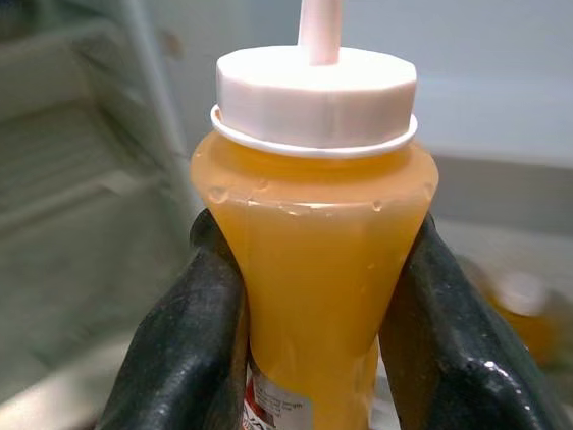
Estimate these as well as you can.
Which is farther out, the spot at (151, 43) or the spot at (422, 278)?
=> The spot at (151, 43).
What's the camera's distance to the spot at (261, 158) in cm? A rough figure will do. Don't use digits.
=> Six centimetres.
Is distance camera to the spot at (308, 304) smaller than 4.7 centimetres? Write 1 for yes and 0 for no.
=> 0
